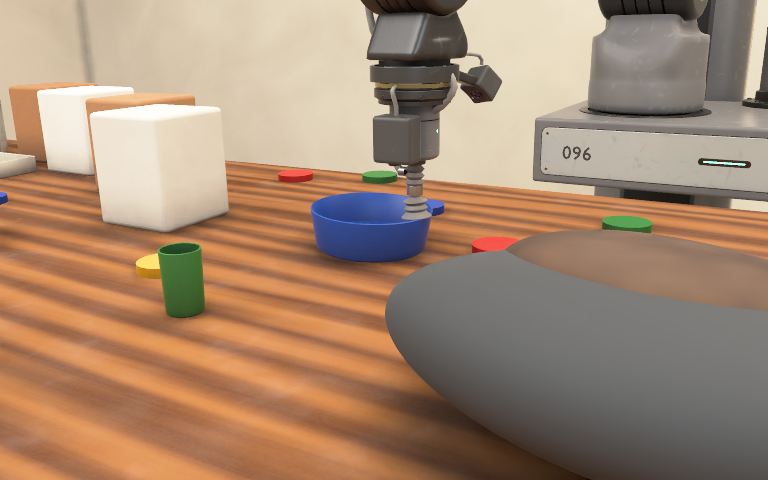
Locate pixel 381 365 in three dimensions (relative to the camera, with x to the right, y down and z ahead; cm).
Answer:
(-0.1, 7.1, 40.8)

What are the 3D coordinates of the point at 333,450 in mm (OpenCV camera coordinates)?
(-23, 95, 327)

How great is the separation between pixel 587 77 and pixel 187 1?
1.55m

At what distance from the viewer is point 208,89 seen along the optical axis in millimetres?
2804

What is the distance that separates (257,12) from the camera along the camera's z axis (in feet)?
8.53

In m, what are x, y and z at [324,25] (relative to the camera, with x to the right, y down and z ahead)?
(-0.204, -0.735, 2.477)

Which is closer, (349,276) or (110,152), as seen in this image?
(349,276)

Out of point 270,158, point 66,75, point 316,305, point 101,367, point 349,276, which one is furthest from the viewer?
point 66,75

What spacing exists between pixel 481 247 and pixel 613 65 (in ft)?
1.35

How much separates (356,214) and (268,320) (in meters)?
0.21

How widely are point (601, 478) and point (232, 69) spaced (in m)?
2.65

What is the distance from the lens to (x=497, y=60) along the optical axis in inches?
86.95

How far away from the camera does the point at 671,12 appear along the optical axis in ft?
2.83

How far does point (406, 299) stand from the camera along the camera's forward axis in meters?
0.31

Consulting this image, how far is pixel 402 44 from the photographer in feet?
1.75

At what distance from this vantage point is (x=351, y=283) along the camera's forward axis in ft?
1.77

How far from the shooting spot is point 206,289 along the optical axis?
532 mm

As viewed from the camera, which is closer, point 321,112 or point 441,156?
point 441,156

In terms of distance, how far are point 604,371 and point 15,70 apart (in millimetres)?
3074

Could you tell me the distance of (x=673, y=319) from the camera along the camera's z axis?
240mm

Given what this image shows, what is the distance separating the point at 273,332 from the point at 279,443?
129 mm

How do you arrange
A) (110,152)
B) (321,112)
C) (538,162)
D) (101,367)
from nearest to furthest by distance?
1. (101,367)
2. (110,152)
3. (538,162)
4. (321,112)

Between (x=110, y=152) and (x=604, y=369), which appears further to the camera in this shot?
(x=110, y=152)
